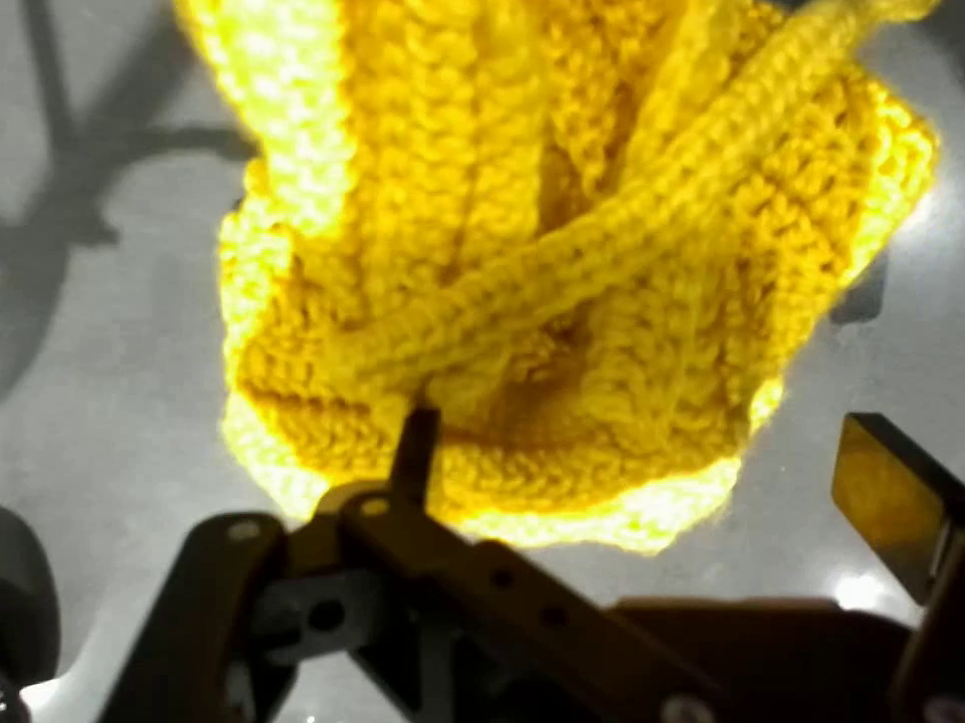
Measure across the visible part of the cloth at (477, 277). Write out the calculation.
True size ≈ 13.3 cm
Edge pixels: (218, 277), (858, 277)
Size in the image = 858 - 218 = 640 px
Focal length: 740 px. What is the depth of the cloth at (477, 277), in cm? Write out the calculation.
Distance = focal length * true size / size in the image = 740 * 13.3 / 640 = 15.4 cm
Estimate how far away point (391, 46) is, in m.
0.132
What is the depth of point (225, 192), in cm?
19.2
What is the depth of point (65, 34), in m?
0.177
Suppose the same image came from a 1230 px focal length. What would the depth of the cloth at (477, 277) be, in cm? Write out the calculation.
Distance = focal length * true size / size in the image = 1230 * 13.3 / 640 = 25.6 cm
